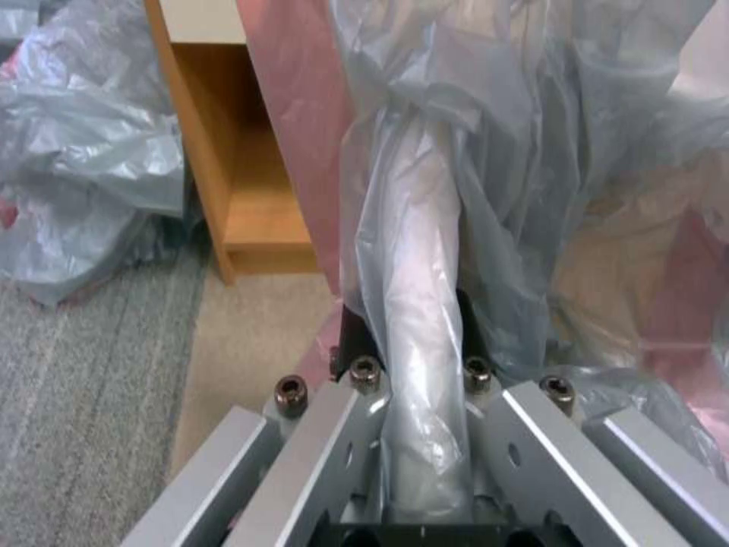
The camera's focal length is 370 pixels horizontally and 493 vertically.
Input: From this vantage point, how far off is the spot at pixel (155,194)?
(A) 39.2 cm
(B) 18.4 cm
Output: (A)
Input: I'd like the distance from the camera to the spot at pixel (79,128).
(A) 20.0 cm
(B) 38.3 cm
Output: (B)
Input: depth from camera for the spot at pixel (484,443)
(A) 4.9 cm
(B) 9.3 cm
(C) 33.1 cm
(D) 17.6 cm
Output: (B)
